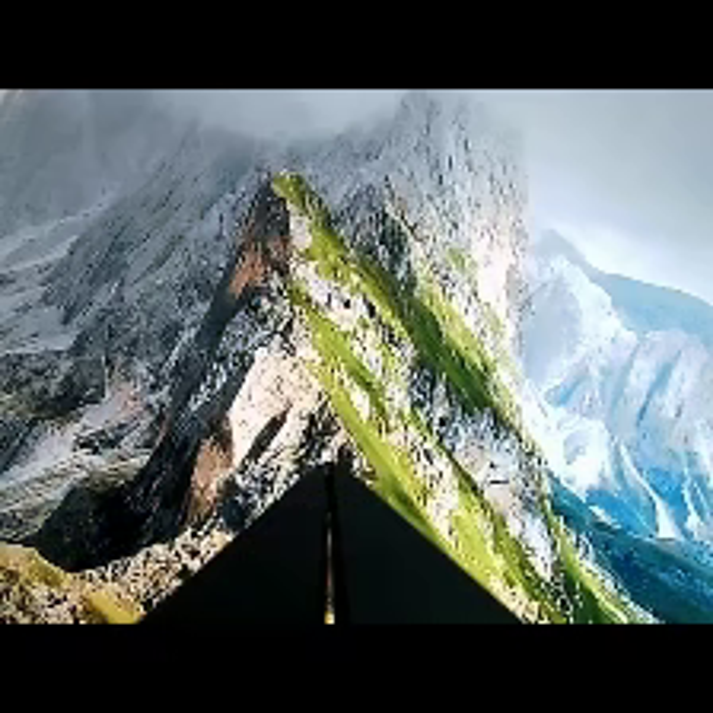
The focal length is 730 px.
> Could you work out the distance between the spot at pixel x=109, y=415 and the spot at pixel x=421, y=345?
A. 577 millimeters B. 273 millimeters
B. 273 millimeters
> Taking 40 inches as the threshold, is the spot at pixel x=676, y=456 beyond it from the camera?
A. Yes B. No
B. No
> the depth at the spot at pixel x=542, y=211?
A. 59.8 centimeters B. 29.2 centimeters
A. 59.8 centimeters
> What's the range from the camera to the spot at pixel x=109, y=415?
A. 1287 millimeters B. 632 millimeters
B. 632 millimeters
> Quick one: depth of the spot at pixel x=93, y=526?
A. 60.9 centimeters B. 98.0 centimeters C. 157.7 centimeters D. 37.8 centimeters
A. 60.9 centimeters
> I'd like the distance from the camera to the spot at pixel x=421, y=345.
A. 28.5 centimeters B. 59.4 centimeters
B. 59.4 centimeters
